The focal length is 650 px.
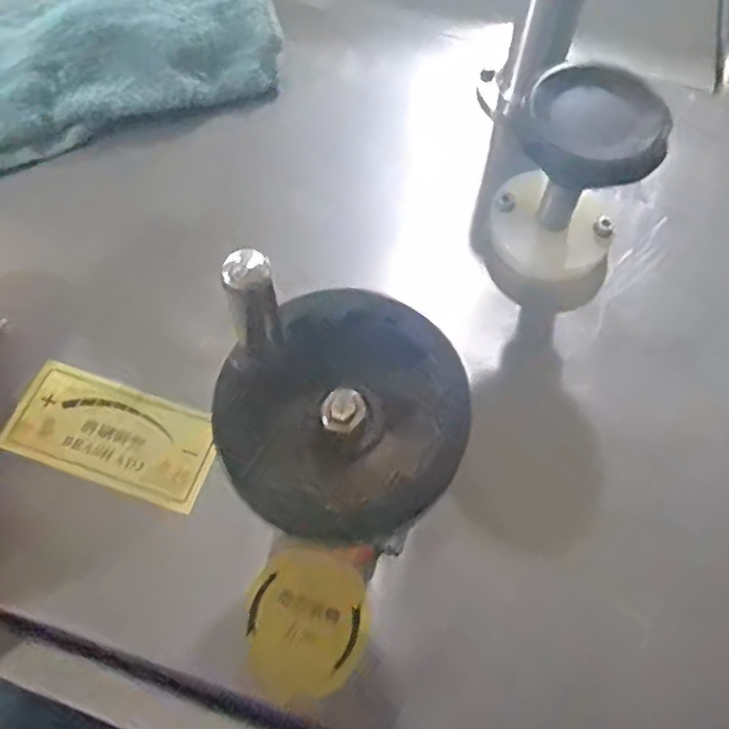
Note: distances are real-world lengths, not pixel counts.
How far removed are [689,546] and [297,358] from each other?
0.324m

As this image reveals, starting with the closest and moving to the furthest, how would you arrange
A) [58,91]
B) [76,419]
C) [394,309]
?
1. [394,309]
2. [76,419]
3. [58,91]

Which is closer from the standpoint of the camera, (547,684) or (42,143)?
(547,684)

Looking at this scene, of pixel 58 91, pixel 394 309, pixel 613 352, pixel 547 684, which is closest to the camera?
pixel 394 309

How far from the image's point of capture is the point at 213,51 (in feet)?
1.369

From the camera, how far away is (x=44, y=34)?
1.320 ft

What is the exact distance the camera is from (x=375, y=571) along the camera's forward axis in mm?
328

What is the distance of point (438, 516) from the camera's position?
33.4 cm

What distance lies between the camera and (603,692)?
0.319m

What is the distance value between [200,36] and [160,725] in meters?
0.393

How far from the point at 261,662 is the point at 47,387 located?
0.573ft

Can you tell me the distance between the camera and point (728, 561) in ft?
1.426

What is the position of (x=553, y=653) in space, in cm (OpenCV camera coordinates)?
(8.8, 12.9, 32.4)

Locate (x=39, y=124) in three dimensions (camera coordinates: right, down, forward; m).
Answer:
(-0.209, -0.156, 0.408)

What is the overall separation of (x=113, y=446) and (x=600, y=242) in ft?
0.960

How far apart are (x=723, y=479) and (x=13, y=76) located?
53.3cm

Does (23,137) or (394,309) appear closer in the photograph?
(394,309)

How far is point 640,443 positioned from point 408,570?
227 millimetres

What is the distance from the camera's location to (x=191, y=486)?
341mm

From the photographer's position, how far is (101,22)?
1.317 feet

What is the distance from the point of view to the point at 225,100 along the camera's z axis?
1.411 ft

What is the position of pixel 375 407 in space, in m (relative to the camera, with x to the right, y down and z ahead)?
(0.005, 0.015, 0.271)
